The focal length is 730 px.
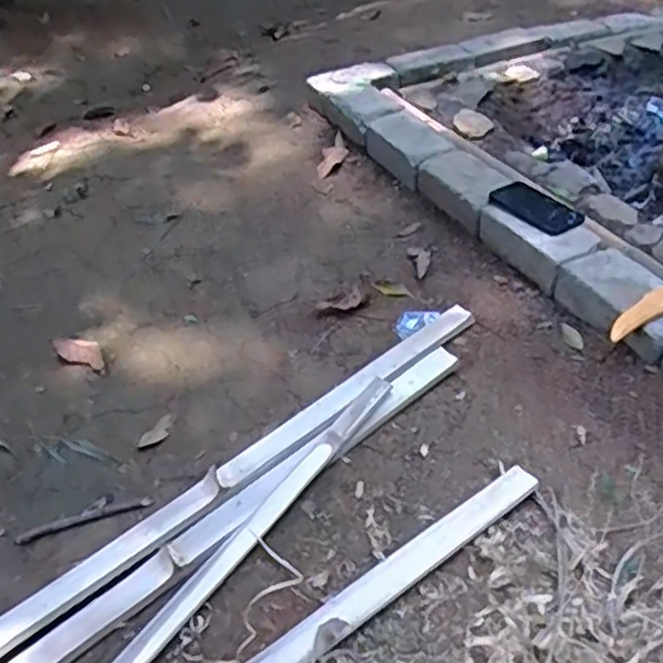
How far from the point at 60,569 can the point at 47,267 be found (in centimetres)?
70.9

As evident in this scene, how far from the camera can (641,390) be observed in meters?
0.984

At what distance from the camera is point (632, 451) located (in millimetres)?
917

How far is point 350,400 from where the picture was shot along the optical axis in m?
1.009

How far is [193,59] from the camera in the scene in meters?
2.333

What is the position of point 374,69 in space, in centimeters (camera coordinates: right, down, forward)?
(10.9, -66.1, 185.3)

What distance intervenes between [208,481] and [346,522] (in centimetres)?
18.3

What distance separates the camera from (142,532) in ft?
2.835

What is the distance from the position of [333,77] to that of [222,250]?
66.5 centimetres

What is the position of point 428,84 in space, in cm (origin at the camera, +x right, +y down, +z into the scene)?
(23.3, -59.5, 177.6)

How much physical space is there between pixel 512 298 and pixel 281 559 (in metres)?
0.605

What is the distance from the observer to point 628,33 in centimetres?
194.2

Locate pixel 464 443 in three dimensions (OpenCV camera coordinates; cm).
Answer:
(17.5, 14.7, 96.1)

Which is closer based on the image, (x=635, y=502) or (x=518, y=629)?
(x=518, y=629)

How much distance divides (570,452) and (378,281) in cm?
45.7

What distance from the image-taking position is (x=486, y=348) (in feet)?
3.675

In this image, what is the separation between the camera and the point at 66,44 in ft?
7.635

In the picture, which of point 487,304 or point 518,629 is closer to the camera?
point 518,629

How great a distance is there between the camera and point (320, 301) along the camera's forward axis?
4.015 feet

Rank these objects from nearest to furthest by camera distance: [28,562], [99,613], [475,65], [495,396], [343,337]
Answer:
[99,613] < [28,562] < [495,396] < [343,337] < [475,65]

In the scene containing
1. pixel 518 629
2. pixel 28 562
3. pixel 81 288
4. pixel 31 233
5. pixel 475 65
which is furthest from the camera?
pixel 475 65

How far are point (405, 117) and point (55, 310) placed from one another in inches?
33.20

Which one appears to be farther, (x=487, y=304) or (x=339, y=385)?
(x=487, y=304)
